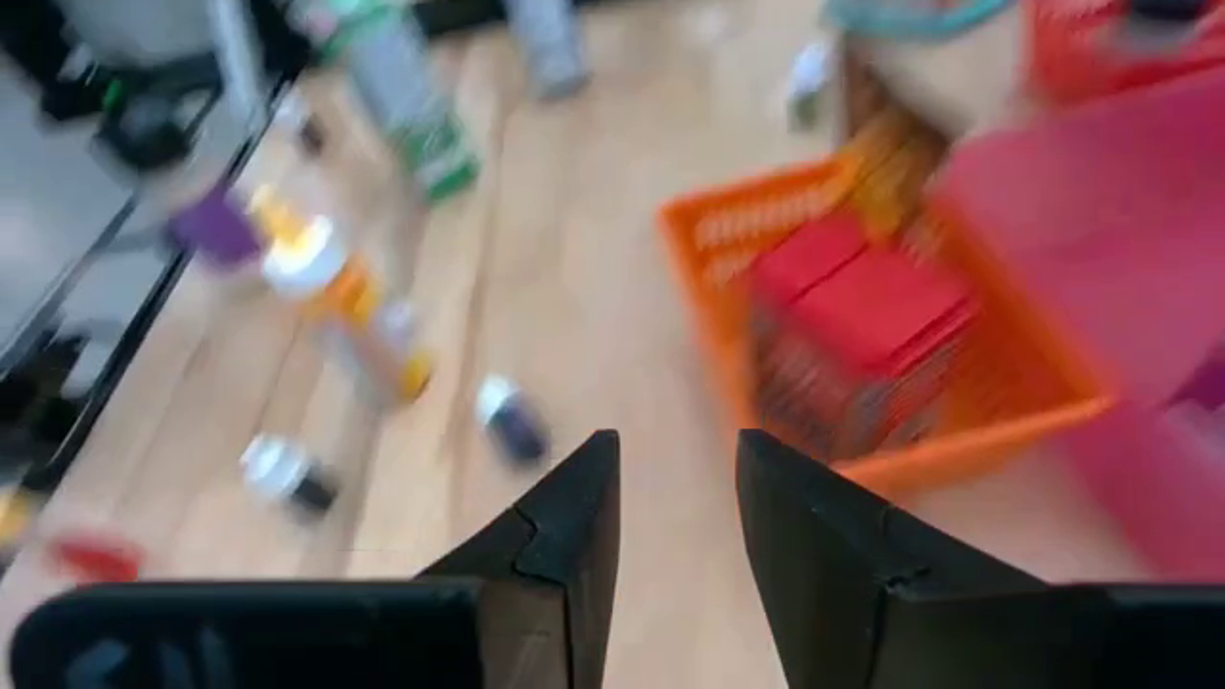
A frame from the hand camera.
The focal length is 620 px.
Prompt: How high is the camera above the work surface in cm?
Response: 23.7

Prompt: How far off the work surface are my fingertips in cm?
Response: 14.0

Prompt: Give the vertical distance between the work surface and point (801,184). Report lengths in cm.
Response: 4.9

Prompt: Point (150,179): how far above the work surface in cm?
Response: 8.5

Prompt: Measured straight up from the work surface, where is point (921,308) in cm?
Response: 8.2

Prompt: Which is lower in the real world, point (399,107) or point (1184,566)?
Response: point (1184,566)

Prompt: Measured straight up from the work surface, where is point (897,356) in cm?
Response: 7.8

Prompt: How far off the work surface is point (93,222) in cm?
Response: 0.0

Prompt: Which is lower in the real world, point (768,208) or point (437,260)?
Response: point (437,260)

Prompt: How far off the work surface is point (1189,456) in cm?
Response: 5.4

